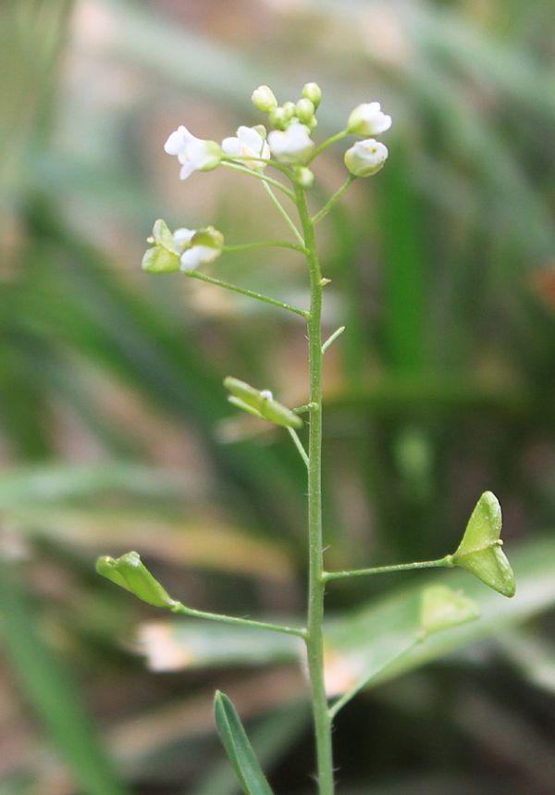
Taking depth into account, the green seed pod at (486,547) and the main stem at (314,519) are 0.4in apart.
